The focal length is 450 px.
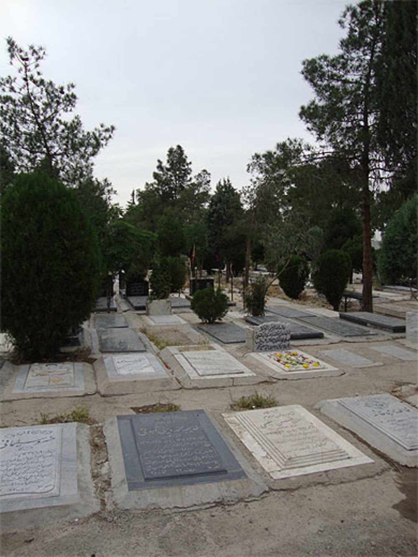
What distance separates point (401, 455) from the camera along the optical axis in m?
3.95

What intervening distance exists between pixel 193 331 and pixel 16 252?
496 centimetres

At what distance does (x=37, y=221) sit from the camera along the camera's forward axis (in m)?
6.50

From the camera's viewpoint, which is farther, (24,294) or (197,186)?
(197,186)

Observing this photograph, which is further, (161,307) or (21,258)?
(161,307)

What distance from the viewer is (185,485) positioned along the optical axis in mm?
3379

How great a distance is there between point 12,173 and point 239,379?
1182 centimetres

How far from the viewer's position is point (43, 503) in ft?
10.2

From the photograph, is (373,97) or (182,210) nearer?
(373,97)

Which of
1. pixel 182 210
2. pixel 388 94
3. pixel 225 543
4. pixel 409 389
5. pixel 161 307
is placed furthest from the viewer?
pixel 182 210

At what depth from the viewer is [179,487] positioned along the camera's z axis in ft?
11.0

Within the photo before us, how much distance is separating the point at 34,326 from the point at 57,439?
2.90 m

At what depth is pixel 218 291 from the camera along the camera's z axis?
11.4m

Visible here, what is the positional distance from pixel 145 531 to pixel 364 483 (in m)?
1.77

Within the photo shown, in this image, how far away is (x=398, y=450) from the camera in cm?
400

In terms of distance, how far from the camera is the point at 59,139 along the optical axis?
15711 mm

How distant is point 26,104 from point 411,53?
38.5 ft

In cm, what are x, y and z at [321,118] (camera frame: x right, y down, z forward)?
(306, -436, 1238)

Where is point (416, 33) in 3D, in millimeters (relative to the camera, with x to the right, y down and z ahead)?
(4393, -5196, 9648)

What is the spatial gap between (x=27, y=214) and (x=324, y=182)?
8.54 m

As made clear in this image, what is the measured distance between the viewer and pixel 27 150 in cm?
1529

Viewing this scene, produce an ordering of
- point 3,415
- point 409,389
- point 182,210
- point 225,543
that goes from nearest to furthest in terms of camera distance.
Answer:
point 225,543, point 3,415, point 409,389, point 182,210

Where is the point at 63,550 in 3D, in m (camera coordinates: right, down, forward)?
(-0.87, 1.64, 2.73)
